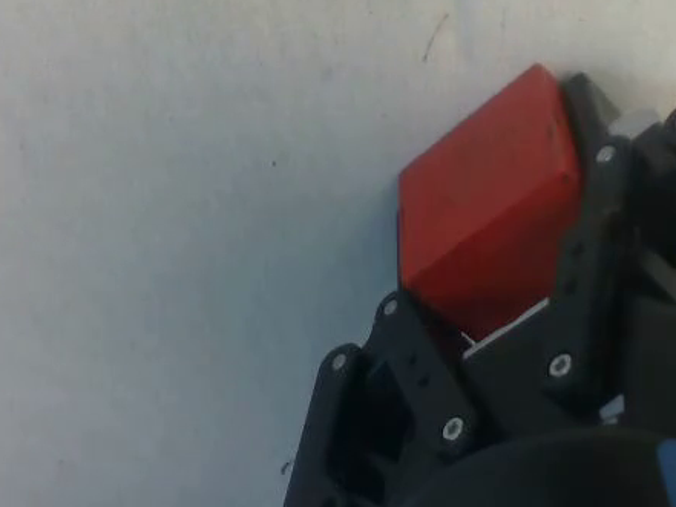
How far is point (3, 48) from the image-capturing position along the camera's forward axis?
0.824 ft

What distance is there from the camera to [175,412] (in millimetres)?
333

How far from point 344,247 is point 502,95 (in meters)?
0.068

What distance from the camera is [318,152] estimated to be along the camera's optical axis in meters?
0.264

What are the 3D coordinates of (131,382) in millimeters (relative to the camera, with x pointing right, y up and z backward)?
(-71, -44, -325)

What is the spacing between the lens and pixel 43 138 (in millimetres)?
267

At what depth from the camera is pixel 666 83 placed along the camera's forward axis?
0.802 ft

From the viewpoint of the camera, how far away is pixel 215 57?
24.8cm

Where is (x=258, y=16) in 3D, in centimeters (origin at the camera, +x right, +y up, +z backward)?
(-2.0, 5.9, -24.1)

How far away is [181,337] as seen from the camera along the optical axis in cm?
31.1

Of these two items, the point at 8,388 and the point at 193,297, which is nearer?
the point at 193,297

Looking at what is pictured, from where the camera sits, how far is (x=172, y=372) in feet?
1.053

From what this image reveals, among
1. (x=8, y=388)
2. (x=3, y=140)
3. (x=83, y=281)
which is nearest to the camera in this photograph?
(x=3, y=140)

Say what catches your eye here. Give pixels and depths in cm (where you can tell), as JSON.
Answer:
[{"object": "white cloth", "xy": [137, 230], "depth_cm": 28.4}, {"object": "red cube", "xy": [489, 209]}]

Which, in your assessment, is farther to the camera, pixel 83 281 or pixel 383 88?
pixel 83 281

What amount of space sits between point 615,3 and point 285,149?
95 mm

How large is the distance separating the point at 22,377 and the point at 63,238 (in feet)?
0.214

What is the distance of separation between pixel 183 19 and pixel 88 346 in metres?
0.124
